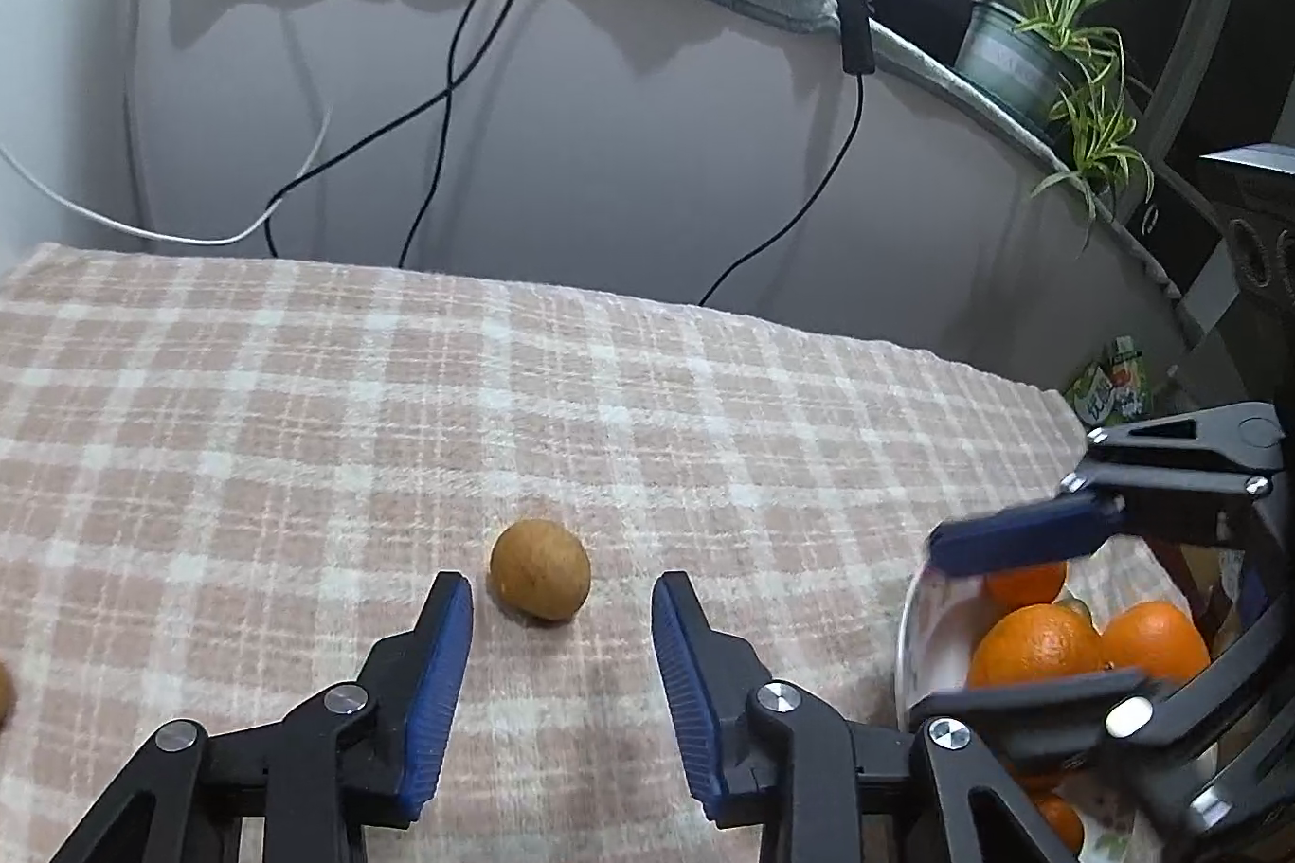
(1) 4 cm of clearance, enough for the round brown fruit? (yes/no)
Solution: yes
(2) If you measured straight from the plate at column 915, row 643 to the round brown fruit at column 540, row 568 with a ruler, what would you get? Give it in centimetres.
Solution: roughly 13.3 cm
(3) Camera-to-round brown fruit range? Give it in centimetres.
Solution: roughly 15.6 cm
